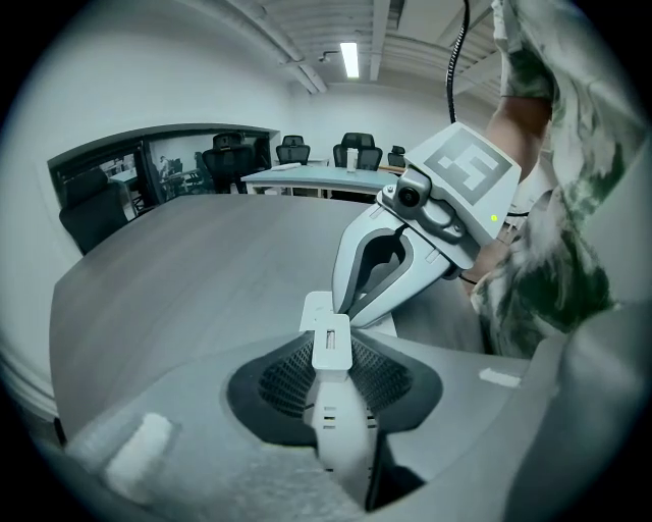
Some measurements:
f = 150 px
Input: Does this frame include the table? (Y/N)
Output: Y
